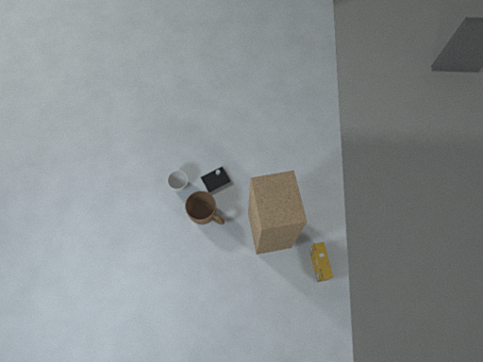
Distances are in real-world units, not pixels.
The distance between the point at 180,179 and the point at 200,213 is 102 mm.
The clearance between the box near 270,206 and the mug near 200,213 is 60 mm.
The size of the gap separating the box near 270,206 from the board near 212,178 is 92 mm.
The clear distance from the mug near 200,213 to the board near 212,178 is 22 mm.
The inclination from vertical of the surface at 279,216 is 90 degrees.
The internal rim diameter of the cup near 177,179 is 46 mm.
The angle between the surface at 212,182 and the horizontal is 2 degrees.
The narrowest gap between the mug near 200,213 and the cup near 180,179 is 34 mm.
